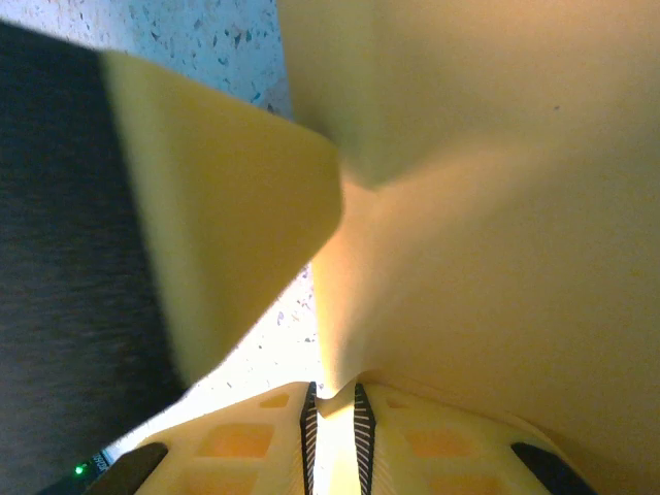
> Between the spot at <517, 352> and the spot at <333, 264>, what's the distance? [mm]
40
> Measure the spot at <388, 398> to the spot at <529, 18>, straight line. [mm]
66
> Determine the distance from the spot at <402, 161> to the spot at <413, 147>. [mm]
3
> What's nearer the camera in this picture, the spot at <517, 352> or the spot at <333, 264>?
spot at <517, 352>
